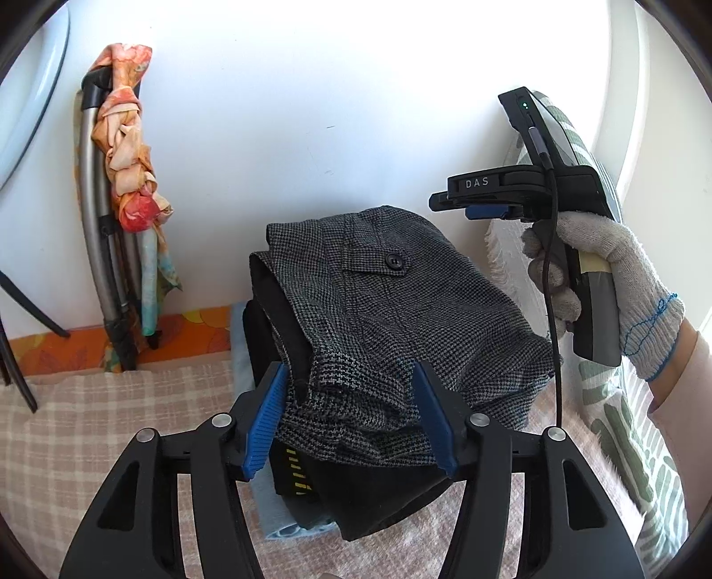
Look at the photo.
> Give the pixel coordinates of the pale blue folded cloth. It may not be in the frame, in which case answer "NOT_FOUND".
(276, 508)
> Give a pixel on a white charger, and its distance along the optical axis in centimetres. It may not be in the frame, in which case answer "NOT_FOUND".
NOT_FOUND
> which is deeper the surface at (352, 307) or the surface at (403, 93)
The surface at (403, 93).
